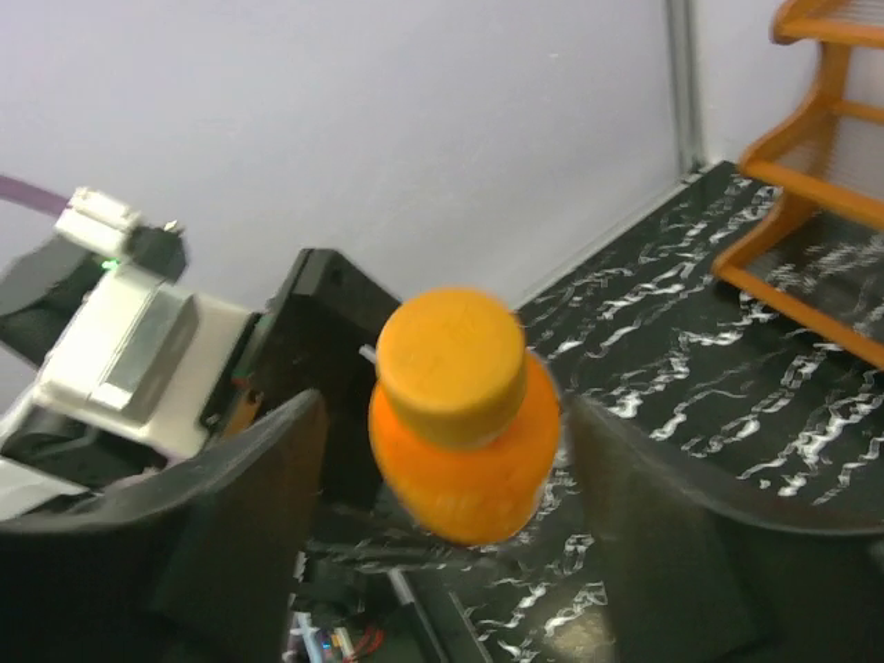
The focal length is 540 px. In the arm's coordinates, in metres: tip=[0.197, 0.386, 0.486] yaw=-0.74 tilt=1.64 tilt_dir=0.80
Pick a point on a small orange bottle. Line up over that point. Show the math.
Small orange bottle: at (464, 428)
Going straight down, the gripper lands at: (441, 407)
Gap right in the picture ≈ 0.008 m
Gap up in the picture ≈ -0.012 m
Picture right, in the arm's axes = (cos(yaw), sin(yaw)) = (cos(-0.74), sin(-0.74)) = (0.738, -0.674)
Picture up, in the arm's axes = (-sin(yaw), cos(yaw)) = (0.674, 0.738)
Move = gap right * picture right + gap up * picture up = 0.008 * (0.738, -0.674) + (-0.012) * (0.674, 0.738) = (-0.002, -0.014) m
Goal = tip + move = (0.197, 0.386) + (-0.002, -0.014) = (0.195, 0.372) m
Distance to move = sqrt((-0.002)^2 + (-0.014)^2) = 0.014 m
Lined up before moving (within 0.02 m)? 0.014 < 0.02, so yes
